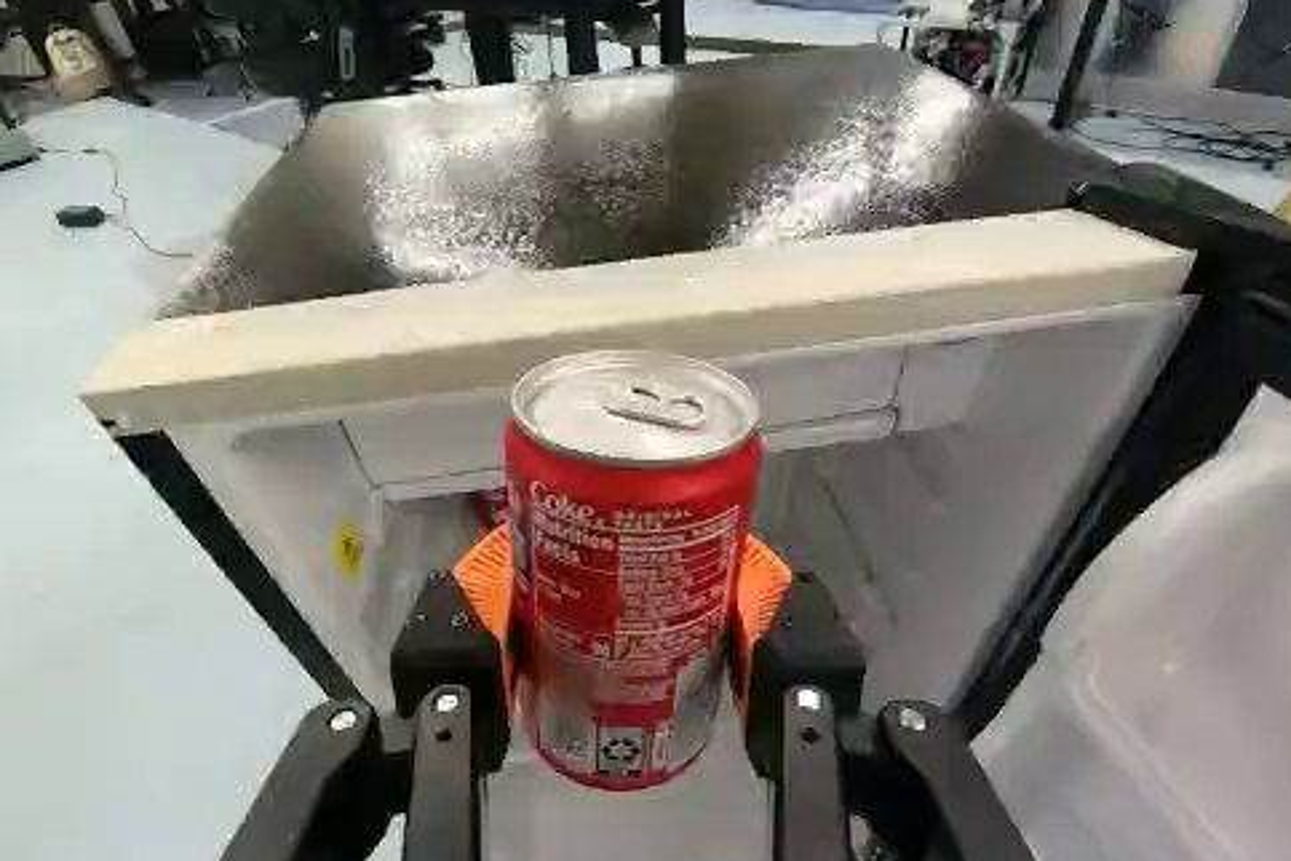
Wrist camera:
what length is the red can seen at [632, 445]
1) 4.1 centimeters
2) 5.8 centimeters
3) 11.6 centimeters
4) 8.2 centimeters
3) 11.6 centimeters
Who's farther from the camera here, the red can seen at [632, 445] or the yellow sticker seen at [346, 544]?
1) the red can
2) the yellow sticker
2) the yellow sticker
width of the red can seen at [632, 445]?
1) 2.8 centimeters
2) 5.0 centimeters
2) 5.0 centimeters
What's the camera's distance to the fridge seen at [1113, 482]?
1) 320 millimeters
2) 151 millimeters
1) 320 millimeters
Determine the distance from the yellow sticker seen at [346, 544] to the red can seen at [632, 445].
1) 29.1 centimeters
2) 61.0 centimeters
1) 29.1 centimeters
